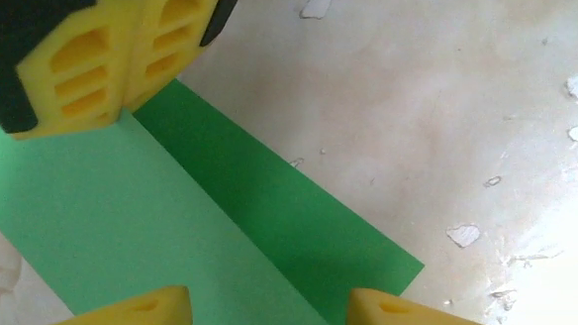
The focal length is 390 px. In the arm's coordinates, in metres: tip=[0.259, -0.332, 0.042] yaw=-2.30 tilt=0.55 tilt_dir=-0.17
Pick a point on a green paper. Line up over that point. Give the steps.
Green paper: pixel (328, 251)
Where the gripper would land: (269, 307)
Offset right in the image ~ 0.010 m
Offset up in the image ~ 0.009 m
Image right, in the arm's axes = (cos(yaw), sin(yaw)) = (cos(-2.30), sin(-2.30)) = (-0.666, -0.746)
Image up, in the arm's axes = (-sin(yaw), cos(yaw)) = (0.746, -0.666)
Move = offset right * image right + offset up * image up = 0.010 * (-0.666, -0.746) + 0.009 * (0.746, -0.666) = (0.000, -0.013) m
New position = tip + move = (0.259, -0.332) + (0.000, -0.013) = (0.259, -0.345) m
Distance to move = sqrt(0.000**2 + (-0.013)**2) = 0.013 m
Already lined up (within 0.02 m)? 0.013 < 0.02, so yes
